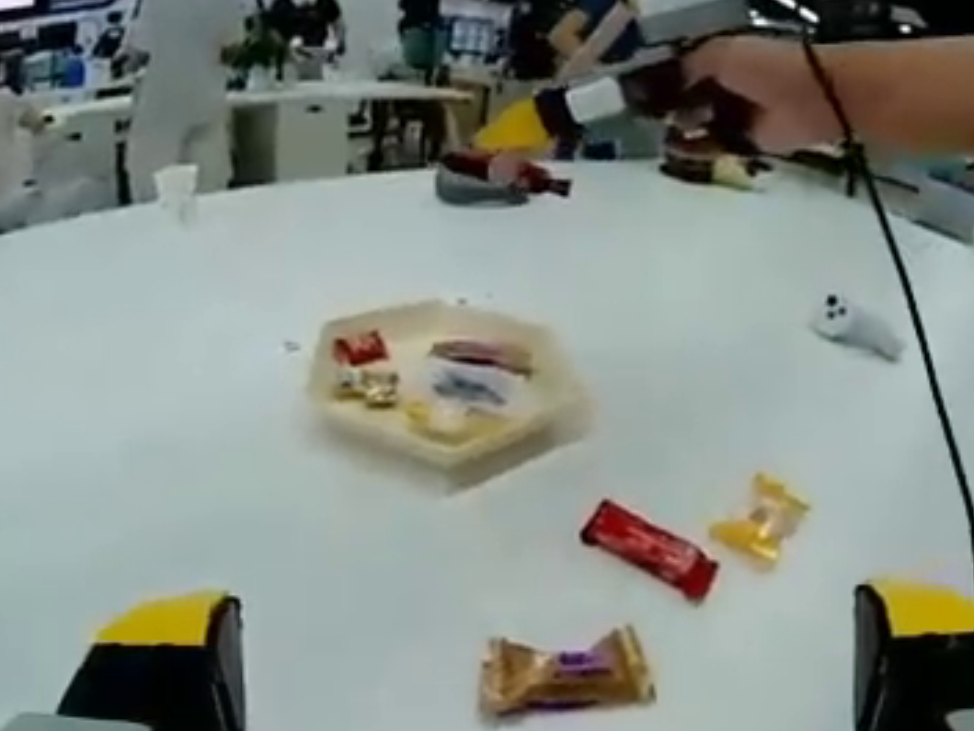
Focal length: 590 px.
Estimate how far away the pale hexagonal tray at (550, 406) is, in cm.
46.9
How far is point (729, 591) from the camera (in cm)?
30.7
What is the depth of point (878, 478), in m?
0.416
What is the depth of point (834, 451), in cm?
44.9
